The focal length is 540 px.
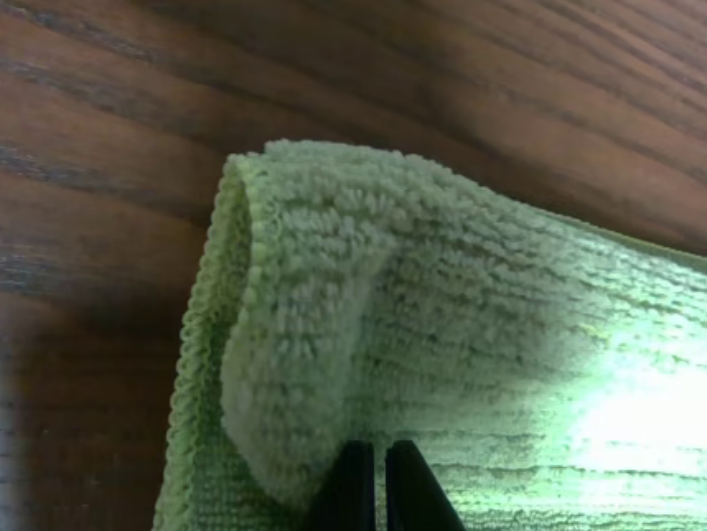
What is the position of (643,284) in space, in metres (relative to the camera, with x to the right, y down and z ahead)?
(0.069, 0.004, 0.124)

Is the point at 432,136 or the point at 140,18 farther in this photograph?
the point at 432,136

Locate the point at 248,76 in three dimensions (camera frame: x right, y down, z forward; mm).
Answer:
(-20, -36, 102)

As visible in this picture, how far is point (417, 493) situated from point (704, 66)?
0.157 meters

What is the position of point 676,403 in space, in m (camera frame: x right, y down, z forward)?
(0.082, 0.035, 0.132)

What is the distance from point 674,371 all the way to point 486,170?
0.070 m

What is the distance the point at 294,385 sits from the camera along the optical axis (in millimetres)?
85

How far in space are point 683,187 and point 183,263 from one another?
0.139 m

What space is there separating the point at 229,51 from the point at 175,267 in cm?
4.1

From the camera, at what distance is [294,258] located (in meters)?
0.085

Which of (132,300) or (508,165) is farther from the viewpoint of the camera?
(508,165)

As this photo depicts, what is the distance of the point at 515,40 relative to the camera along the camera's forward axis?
0.418 ft

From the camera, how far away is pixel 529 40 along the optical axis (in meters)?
0.129

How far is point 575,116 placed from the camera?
135 mm

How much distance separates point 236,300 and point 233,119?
3.5cm

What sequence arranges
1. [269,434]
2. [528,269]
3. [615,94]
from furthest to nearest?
1. [615,94]
2. [528,269]
3. [269,434]

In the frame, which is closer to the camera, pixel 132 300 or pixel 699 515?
pixel 132 300

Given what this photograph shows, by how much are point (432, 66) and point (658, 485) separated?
0.390 feet

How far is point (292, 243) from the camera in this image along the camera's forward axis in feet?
0.279

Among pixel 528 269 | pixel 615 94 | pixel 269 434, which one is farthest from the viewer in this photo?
pixel 615 94

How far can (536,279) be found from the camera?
0.109m

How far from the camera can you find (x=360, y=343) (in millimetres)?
95

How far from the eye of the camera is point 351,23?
0.363ft
